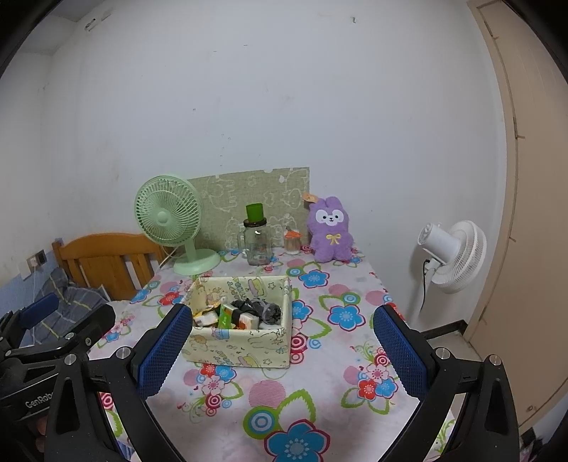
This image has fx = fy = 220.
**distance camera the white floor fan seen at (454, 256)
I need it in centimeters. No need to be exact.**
61 cm

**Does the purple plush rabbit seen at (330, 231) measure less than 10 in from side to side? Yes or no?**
yes

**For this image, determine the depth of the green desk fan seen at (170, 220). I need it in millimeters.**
548 mm

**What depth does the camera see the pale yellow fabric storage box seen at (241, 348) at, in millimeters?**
310 mm

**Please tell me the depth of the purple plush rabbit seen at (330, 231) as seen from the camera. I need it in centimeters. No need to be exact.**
67 cm

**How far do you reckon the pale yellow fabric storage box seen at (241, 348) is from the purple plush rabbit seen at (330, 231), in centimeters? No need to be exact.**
46 cm

